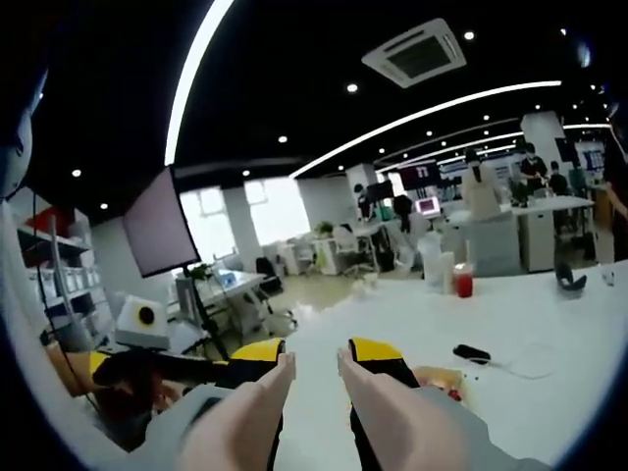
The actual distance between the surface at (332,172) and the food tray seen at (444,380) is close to 664 cm.
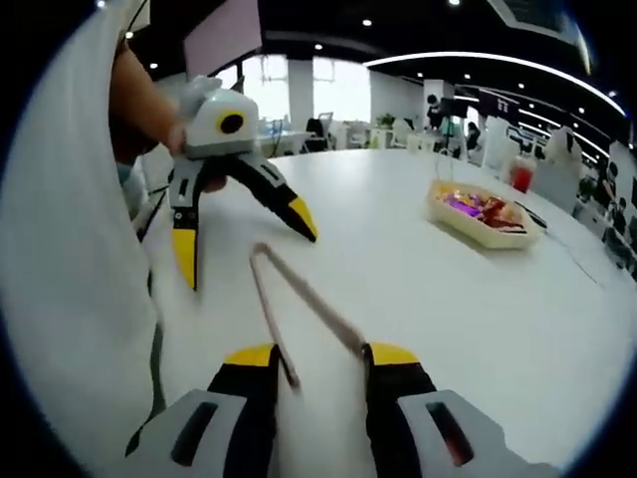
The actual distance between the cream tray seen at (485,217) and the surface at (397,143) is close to 352 cm.
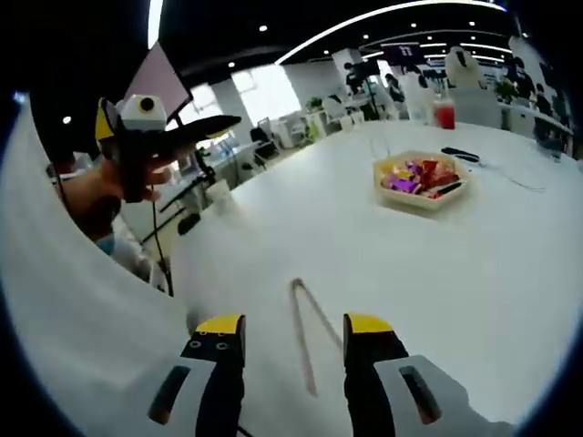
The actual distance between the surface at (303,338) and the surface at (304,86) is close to 633 cm.
